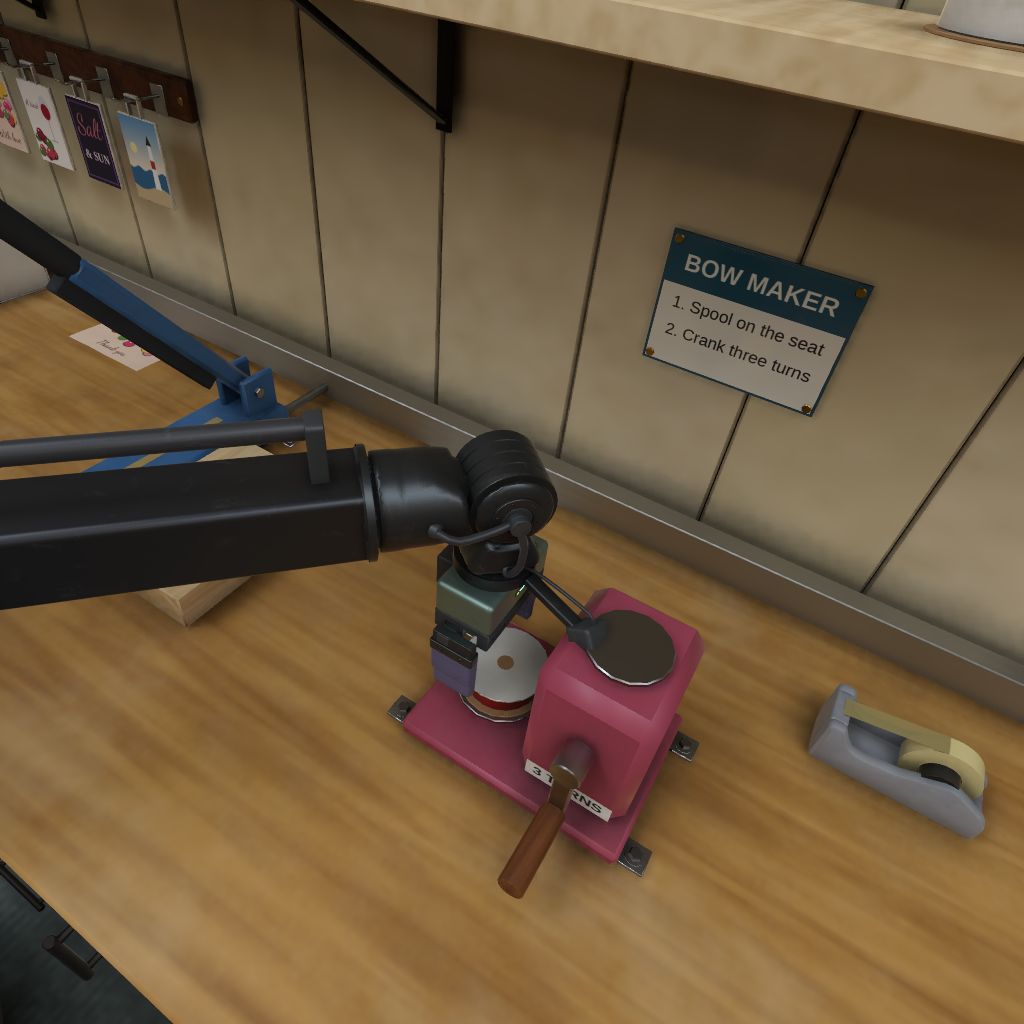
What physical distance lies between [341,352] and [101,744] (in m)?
0.623

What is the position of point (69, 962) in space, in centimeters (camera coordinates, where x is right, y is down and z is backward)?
(-39.5, 40.2, -60.1)

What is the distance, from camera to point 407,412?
936 mm

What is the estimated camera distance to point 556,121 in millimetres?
663

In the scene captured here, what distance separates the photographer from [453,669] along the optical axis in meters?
0.566

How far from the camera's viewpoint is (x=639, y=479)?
2.801ft

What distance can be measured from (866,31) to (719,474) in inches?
19.34

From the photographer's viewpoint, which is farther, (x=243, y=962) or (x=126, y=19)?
(x=126, y=19)

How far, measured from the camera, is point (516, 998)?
0.486m

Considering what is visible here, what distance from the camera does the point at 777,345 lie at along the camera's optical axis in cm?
66.7

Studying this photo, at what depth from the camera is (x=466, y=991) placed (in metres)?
0.487

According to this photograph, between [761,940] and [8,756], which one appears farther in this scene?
[8,756]

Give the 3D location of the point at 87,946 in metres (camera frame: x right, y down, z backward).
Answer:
(-0.775, 0.793, -1.228)

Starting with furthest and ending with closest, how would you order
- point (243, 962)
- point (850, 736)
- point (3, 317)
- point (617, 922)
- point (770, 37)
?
point (3, 317) > point (850, 736) > point (617, 922) > point (243, 962) > point (770, 37)

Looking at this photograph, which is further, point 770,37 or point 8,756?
point 8,756

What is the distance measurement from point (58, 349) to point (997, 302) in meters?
1.202

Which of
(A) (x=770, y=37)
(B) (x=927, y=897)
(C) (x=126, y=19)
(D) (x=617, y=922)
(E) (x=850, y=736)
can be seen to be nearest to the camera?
(A) (x=770, y=37)

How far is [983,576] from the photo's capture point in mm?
691

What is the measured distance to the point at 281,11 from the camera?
0.754 meters

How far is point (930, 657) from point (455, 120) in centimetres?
76.4

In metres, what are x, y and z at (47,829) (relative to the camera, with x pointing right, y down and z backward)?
(-0.371, 0.254, -0.538)

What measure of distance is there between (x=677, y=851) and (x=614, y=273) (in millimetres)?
564

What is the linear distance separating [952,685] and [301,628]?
0.695 meters
